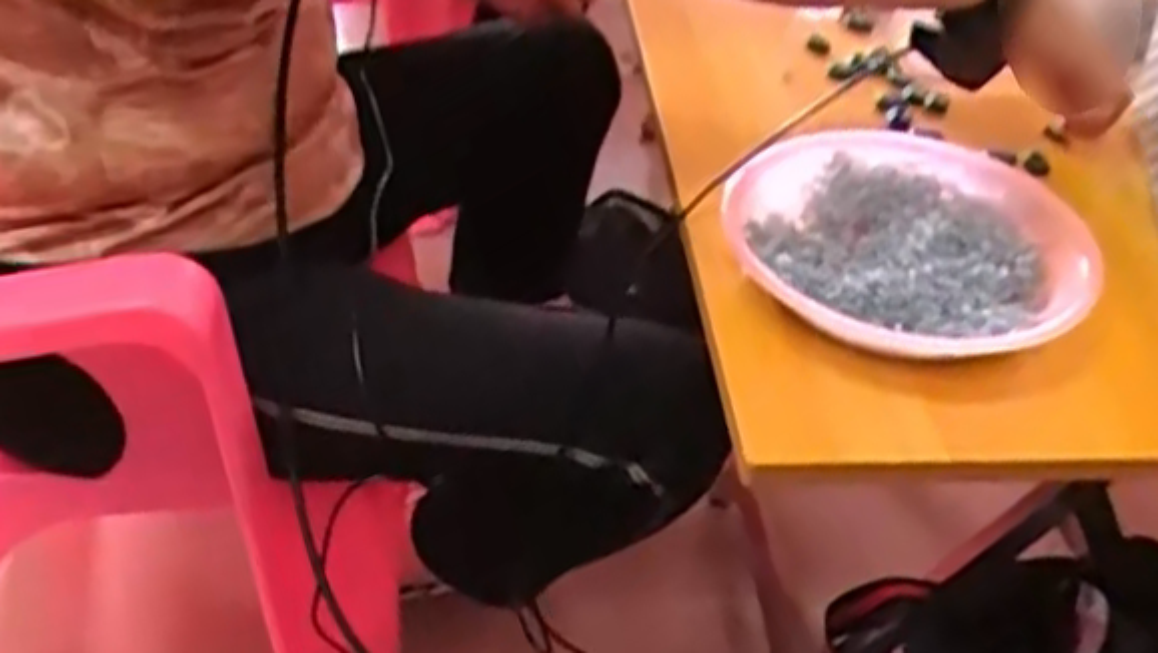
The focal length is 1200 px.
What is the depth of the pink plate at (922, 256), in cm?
65.2
